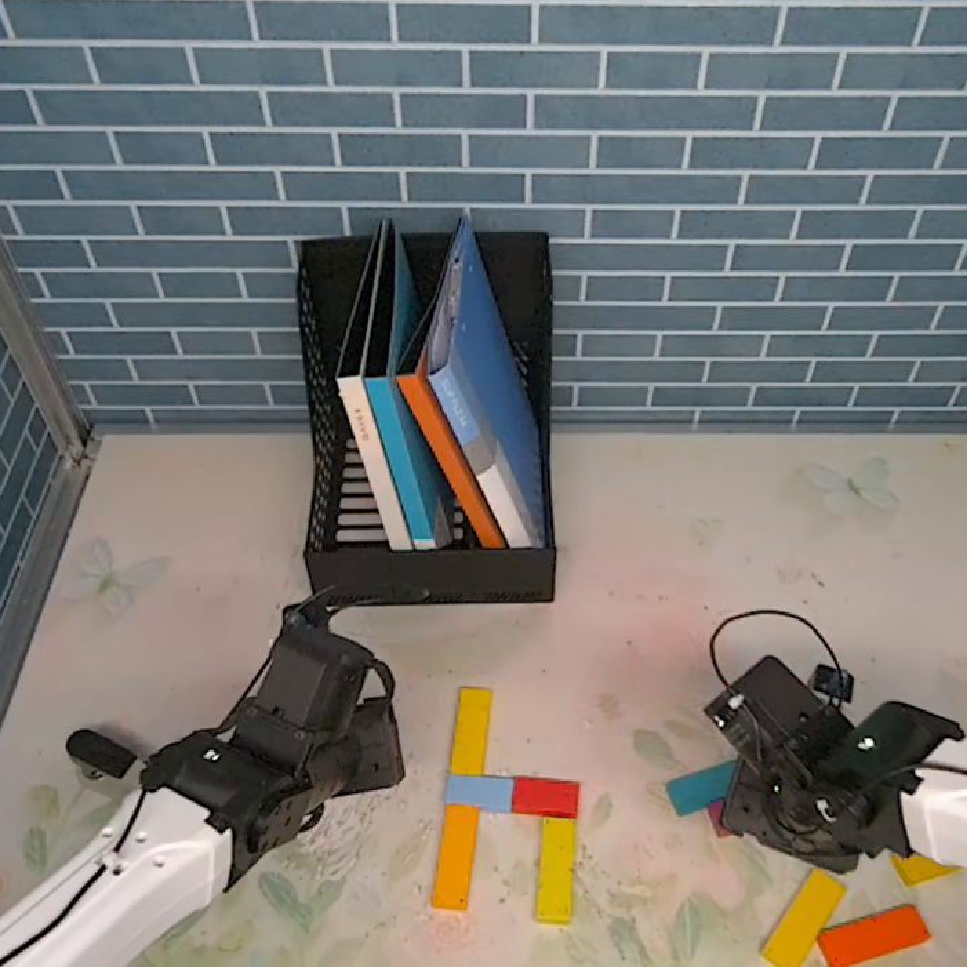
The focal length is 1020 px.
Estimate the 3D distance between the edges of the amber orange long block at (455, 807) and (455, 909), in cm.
8.6
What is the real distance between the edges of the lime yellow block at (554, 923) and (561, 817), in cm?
9.0
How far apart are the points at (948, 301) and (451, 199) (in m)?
0.565
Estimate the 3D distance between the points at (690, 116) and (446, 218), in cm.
26.0
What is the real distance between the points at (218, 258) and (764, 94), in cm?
58.0
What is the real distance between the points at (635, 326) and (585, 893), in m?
0.612
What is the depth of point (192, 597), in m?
1.087
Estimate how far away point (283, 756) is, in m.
0.638
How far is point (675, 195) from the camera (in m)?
1.030
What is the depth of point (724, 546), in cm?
113.5
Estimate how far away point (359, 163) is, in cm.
100.1
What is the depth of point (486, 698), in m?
0.999
